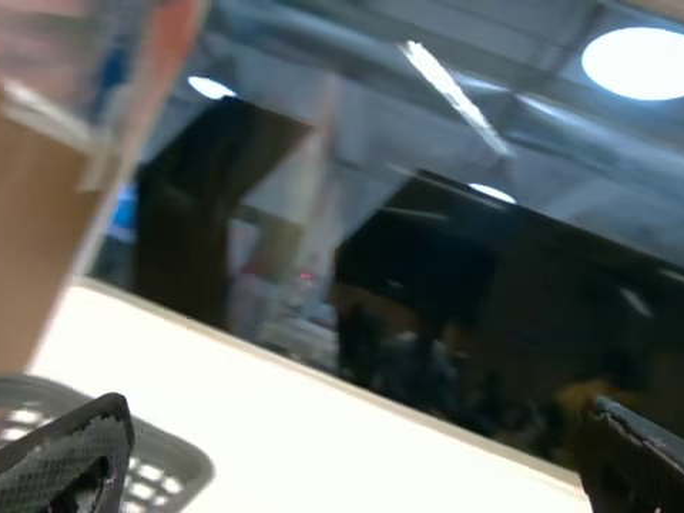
(1) Which is at less depth: the spot at pixel (16, 332) or the spot at pixel (271, 29)? Use a full sentence.
Solution: Between the spot at pixel (16, 332) and the spot at pixel (271, 29), the one that comes first in depth is the spot at pixel (16, 332).
(2) I'd like the distance from the camera to the spot at pixel (136, 96). I need it in cm. Use a full sentence.
Solution: The depth of the spot at pixel (136, 96) is 79.5 cm.
(3) Camera distance of the spot at pixel (395, 83) in cm? Use a full sentence.
Solution: From the lens, the spot at pixel (395, 83) is about 87.5 cm away.
